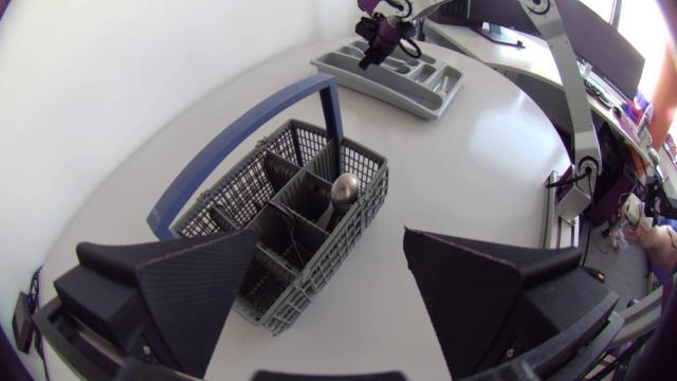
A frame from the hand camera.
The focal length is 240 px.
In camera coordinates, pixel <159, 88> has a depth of 19.8 inches.
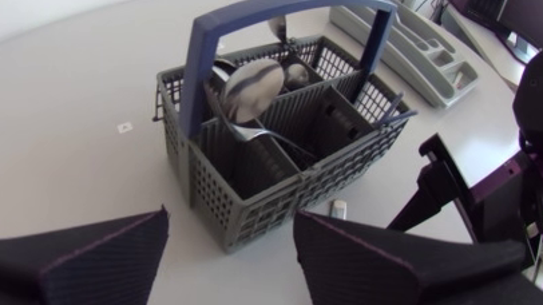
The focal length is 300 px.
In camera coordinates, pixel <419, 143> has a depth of 17.8 inches.
